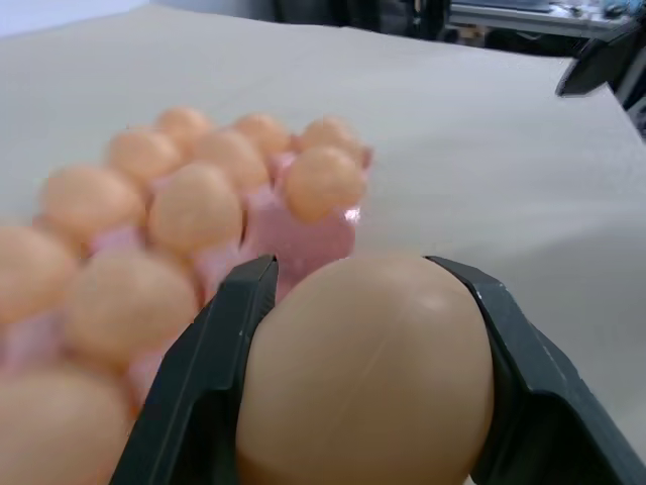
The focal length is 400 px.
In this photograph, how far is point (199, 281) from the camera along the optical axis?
0.163m

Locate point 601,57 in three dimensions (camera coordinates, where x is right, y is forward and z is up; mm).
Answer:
(146, 207, 98)

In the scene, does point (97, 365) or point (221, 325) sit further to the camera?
point (97, 365)

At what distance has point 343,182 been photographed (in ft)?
0.649

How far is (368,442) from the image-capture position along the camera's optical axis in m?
0.057

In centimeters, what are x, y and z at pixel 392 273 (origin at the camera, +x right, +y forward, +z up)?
(1.2, 6.8, -0.5)

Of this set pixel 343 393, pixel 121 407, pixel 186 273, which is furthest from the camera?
pixel 186 273

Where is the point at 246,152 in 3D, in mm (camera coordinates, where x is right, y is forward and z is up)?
(-42, 222, 51)

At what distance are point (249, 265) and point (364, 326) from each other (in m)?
0.037

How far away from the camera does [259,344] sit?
0.066m

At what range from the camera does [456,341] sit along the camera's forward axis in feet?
0.205

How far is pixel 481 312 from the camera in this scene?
7.2 centimetres

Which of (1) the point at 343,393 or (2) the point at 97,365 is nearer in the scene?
(1) the point at 343,393

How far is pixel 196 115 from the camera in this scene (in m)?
0.273

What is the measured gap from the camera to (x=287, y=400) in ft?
0.193

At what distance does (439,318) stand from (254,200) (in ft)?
0.495

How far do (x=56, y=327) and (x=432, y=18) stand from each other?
37.77 inches

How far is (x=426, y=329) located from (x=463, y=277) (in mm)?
21

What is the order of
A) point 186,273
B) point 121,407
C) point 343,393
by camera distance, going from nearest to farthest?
point 343,393 → point 121,407 → point 186,273

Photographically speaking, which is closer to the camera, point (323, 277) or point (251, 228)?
point (323, 277)

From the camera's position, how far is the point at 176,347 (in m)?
0.065
